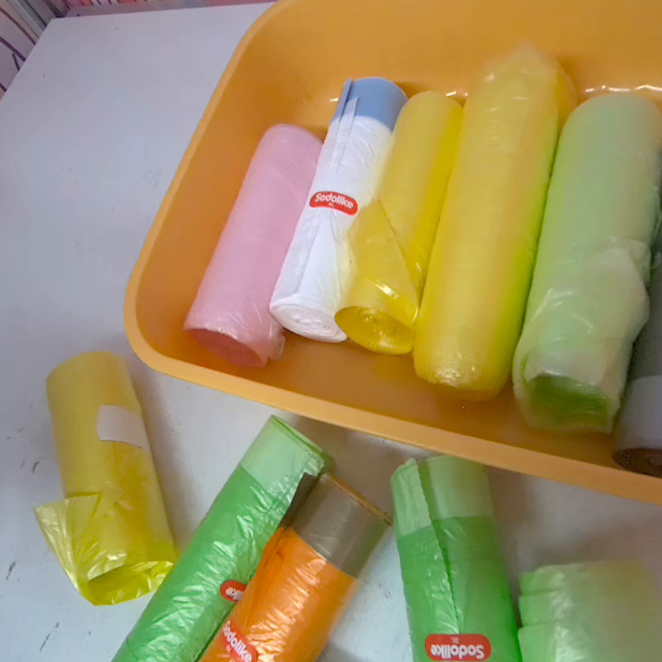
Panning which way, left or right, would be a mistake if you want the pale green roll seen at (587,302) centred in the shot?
left

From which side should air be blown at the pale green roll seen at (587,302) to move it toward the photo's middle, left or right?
right

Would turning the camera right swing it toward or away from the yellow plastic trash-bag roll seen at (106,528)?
away from

